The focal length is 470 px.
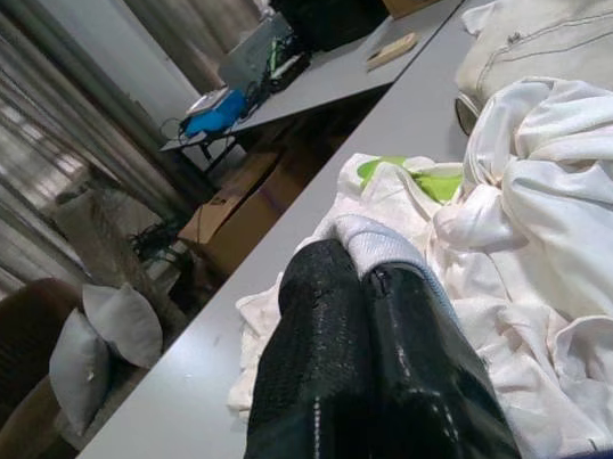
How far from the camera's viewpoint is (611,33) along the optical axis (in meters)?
0.40

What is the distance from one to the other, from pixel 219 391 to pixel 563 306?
402 mm

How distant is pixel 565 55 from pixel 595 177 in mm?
201

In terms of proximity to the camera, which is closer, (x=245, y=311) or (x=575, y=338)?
(x=575, y=338)

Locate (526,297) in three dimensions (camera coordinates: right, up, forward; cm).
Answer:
(15.0, -4.7, 31.1)

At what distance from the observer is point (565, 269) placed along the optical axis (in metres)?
0.28

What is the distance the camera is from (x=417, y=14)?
3.572 ft

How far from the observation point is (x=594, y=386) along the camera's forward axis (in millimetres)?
254

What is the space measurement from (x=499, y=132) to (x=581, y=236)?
12.6 centimetres

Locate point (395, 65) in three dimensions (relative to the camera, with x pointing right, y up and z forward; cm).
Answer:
(18.2, 33.3, 93.3)

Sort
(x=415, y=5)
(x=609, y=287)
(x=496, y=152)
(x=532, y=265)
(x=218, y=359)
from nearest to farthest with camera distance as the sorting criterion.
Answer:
(x=609, y=287) → (x=532, y=265) → (x=496, y=152) → (x=218, y=359) → (x=415, y=5)

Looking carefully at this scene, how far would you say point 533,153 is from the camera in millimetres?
338

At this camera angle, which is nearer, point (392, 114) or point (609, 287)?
point (609, 287)

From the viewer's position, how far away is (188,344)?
2.252 feet

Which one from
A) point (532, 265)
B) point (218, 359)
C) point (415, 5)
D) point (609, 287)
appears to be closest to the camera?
point (609, 287)

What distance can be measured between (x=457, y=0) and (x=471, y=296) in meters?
0.85

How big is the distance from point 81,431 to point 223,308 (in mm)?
883

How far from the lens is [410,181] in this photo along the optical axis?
550mm

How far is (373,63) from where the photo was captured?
39.47 inches

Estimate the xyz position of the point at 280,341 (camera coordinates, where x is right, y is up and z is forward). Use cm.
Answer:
(-0.4, -1.7, 7.0)

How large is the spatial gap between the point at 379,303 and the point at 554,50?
1.541 ft

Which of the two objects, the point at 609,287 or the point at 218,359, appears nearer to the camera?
the point at 609,287

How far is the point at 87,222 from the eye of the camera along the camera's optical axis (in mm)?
1314
